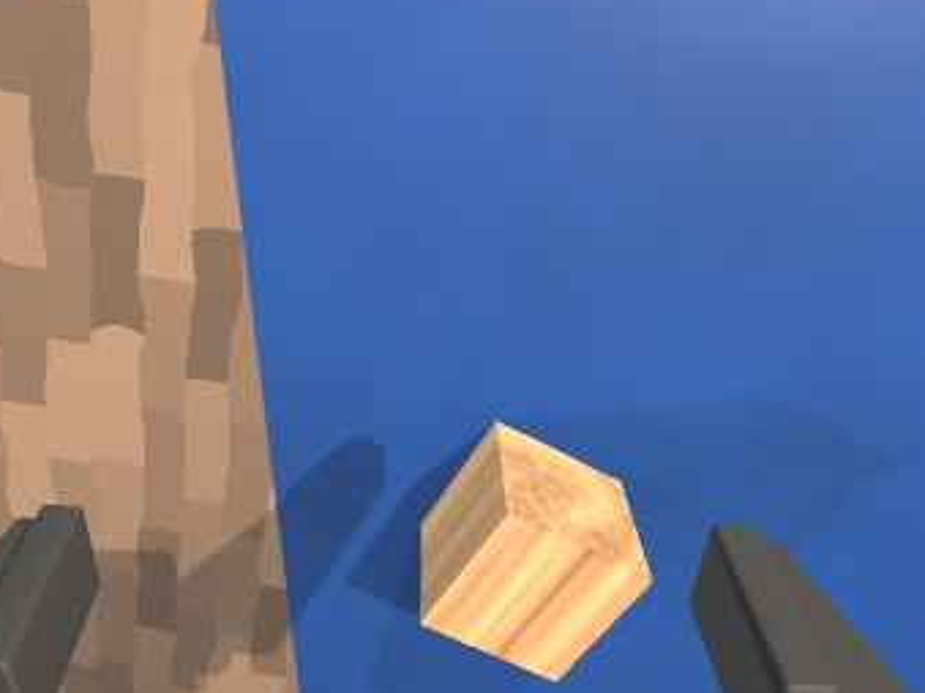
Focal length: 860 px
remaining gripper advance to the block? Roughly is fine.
5 cm
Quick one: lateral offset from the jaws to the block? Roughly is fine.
right 3 cm
